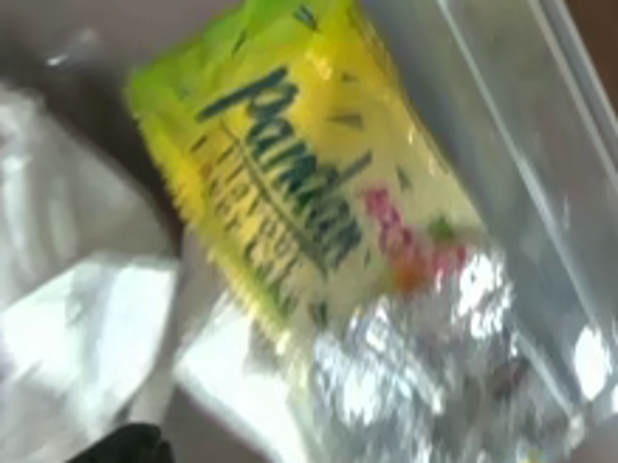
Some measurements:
Looking through the camera, point <249, 455> is about 23.5 cm away.
Given point <29, 184> and point <399, 43>, the farther one from the lens is point <399, 43>.
The distance from the camera to point <131, 433> is 9.5 cm.
